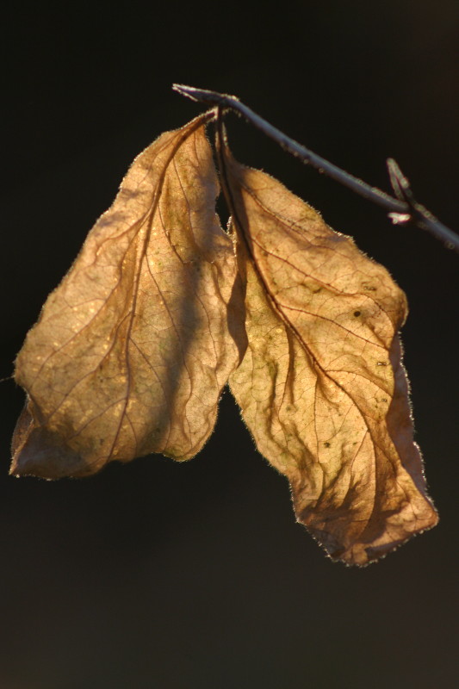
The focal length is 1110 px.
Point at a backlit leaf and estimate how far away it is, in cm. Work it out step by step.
Position in the image: (326, 374)
Opposite edges: (226, 150), (378, 556)
Size in pixels = √((378 − 226)² + (556 − 150)²) = 434 px
Actual size ≈ 7.2 cm
Distance = focal length × actual size / size in pixels = 1110 × 7.2 / 434 = 18.4 cm
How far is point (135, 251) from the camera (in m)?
0.179
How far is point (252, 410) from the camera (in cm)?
19.1
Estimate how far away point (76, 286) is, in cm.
17.3
